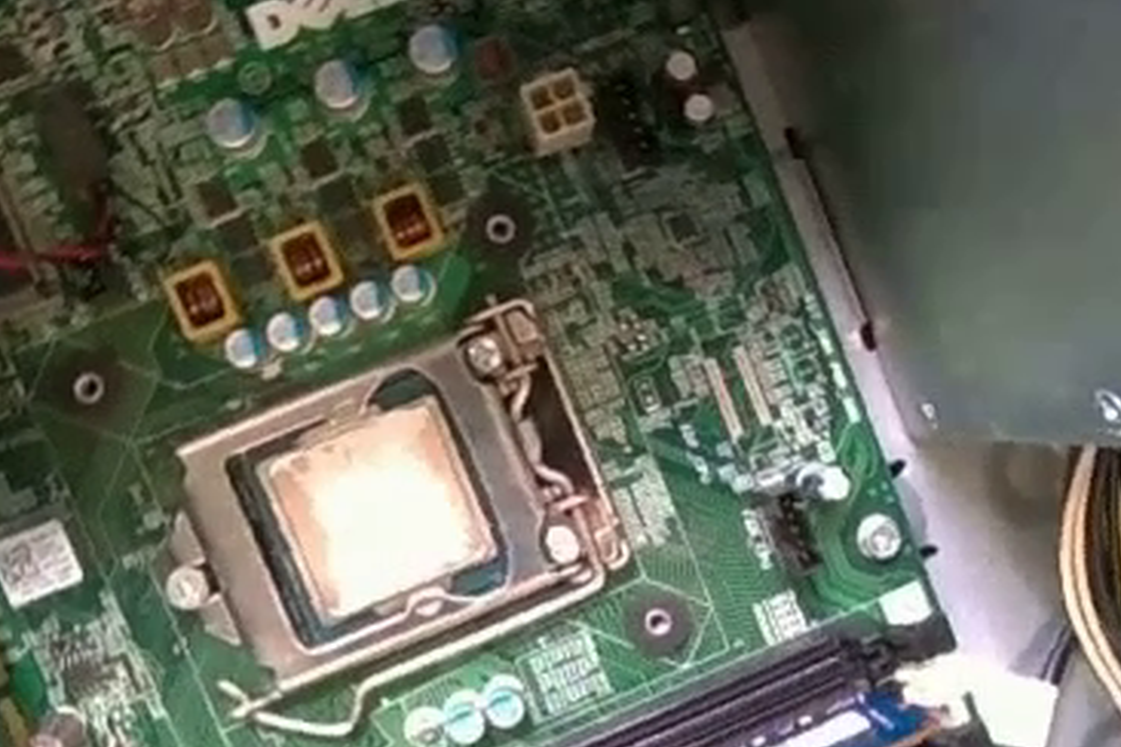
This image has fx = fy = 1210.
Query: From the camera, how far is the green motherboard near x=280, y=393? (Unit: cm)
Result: I'd estimate 20.8cm.
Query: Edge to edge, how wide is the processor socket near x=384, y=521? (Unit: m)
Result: About 0.069m across.
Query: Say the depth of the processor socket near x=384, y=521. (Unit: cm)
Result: 20.7cm, roughly.
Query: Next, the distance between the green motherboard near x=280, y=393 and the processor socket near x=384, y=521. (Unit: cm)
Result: Best guess: 2.9cm.
